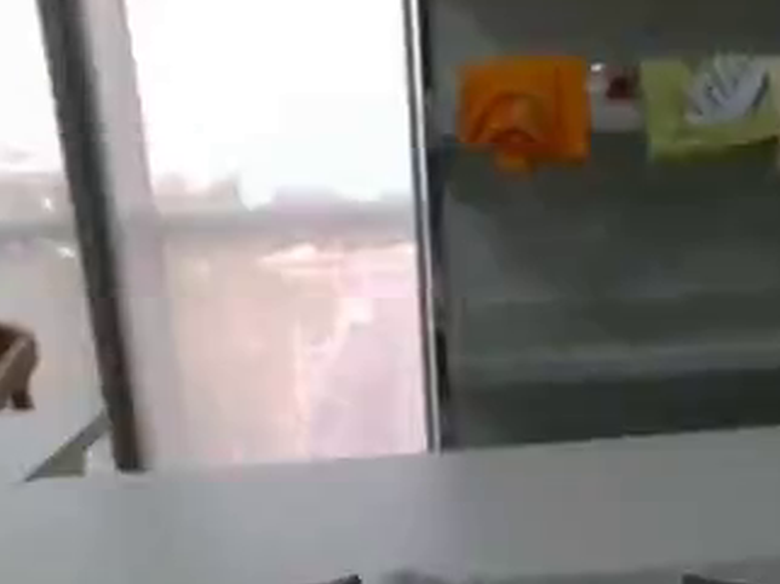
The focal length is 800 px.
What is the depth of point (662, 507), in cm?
53.9
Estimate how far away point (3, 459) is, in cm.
67.9
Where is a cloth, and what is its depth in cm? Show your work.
Pixel: (526, 115)
Edge pixels: (459, 113), (589, 113)
Size in the image = 589 - 459 = 130 px
Physical size: about 18.3 cm
Depth = focal length * physical size / size in the image = 800 * 18.3 / 130 = 112.6 cm
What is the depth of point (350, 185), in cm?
167.1
